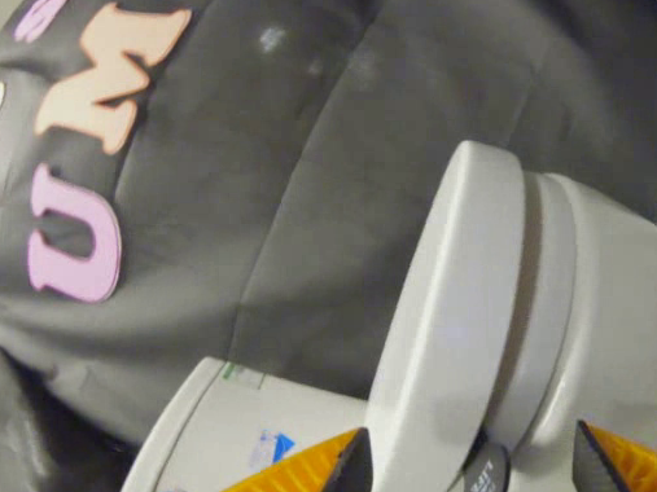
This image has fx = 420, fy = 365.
- Which is closer: the surface at [204, 279], the surface at [420, 33]? Use a full sentence.
- Comparing how far the surface at [204, 279] and the surface at [420, 33] are from the camera, the nearer is the surface at [420, 33].
- How far off is the surface at [424, 118] from whoever took this picture? Use a full sentence.
- Measured from the camera, the surface at [424, 118] is 0.706 metres away.
- What's the depth of the surface at [341, 216] in this frame? Use a full sentence.
- The range from the camera to the surface at [341, 216] is 0.756 metres.
